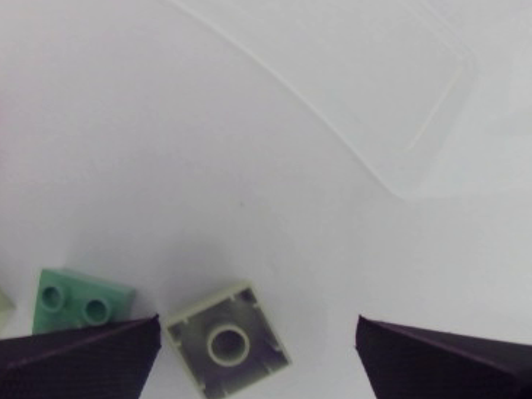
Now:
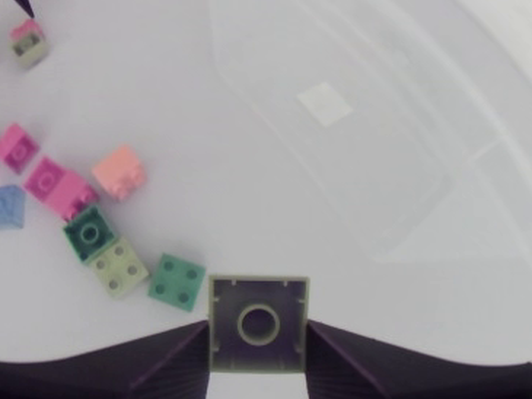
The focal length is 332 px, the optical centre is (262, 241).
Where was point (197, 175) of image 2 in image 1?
[57, 109]
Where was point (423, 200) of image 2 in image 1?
[446, 91]
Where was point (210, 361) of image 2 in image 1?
on the gripper
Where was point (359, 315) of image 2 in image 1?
[394, 297]
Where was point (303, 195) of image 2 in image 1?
[254, 100]
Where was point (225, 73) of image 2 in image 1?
out of view
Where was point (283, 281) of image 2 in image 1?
moved
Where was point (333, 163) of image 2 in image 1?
[296, 43]
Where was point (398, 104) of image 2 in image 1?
out of view
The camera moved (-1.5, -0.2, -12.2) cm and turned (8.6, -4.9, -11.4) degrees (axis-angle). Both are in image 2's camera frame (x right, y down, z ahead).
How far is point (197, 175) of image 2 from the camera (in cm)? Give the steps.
In image 1: (57, 109)
Lens distortion: too large to triangulate
Estimated depth ≈ 24.7 cm
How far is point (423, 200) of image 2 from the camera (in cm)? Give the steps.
In image 1: (446, 91)
Lens distortion: too large to triangulate
Estimated depth ≈ 27.7 cm
